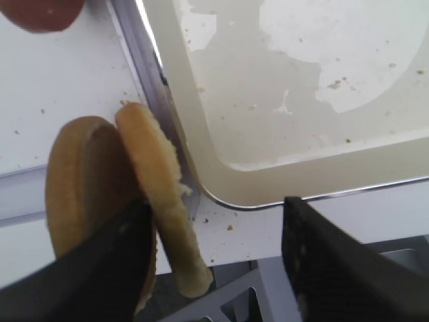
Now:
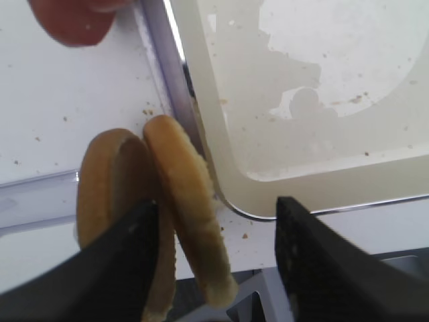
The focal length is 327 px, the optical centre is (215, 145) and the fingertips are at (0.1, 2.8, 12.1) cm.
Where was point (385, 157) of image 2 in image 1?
[369, 144]
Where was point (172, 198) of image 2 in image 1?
[138, 184]
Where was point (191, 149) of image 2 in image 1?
[159, 135]
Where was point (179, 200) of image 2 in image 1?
[144, 185]
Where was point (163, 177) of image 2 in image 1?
[132, 163]
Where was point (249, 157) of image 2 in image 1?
[230, 147]
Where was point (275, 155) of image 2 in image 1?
[258, 144]
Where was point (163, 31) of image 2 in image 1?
[135, 18]
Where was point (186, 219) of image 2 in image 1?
[152, 204]
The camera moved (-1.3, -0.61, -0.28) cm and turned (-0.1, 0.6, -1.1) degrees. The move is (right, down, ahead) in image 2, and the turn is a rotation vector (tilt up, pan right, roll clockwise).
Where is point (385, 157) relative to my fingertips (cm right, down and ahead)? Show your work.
Same point in image 1: (369, 144)
Lens distortion: small
Corrected for the turn = (369, 144) rotated by (0.1, -0.6, 1.1) degrees = (365, 146)
Shift in x = 365 - 385 = -20 px
Pixels from centre = 365 - 215 = 150 px
Depth = (focal length * move right - pixels from centre * move ahead) / shift = (327 * (-1.3) - 150 * (-0.28)) / (-20) = (-425.1 - (-42)) / (-20) = -383.1 / (-20) = 19.2 cm
Right of the camera = (x - centre x) * depth / focal length = (385 - 215) * 19.2 / 327 = 10.0 cm
Down from the camera = (y - centre y) * depth / focal length = (157 - 145) * 19.2 / 327 = 0.7 cm
From the fingertips = (right, down, depth) - fingertips = (10.0, 0.7, 19.2) - (0.1, 2.8, 12.1) = (9.9, -2.1, 7.1) cm
Between the fingers? no
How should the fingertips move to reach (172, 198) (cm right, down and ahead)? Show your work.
Same point in image 1: (138, 184)
Lens distortion: small
Corrected for the turn = (138, 184) rotated by (0.1, -0.6, 1.1) degrees = (134, 182)
Shift in x = 134 - 172 = -38 px
Pixels from centre = 134 - 215 = -81 px
Depth = (focal length * move right - pixels from centre * move ahead) / shift = (327 * (-1.3) - (-81) * (-0.28)) / (-38) = (-425.1 - 22.68) / (-38) = -447.78 / (-38) = 11.8 cm
Right of the camera = (x - centre x) * depth / focal length = (172 - 215) * 11.8 / 327 = -1.6 cm
Down from the camera = (y - centre y) * depth / focal length = (198 - 145) * 11.8 / 327 = 1.9 cm
From the fingertips = (right, down, depth) - fingertips = (-1.6, 1.9, 11.8) - (0.1, 2.8, 12.1) = (-1.7, -0.9, -0.3) cm
Between the fingers? yes
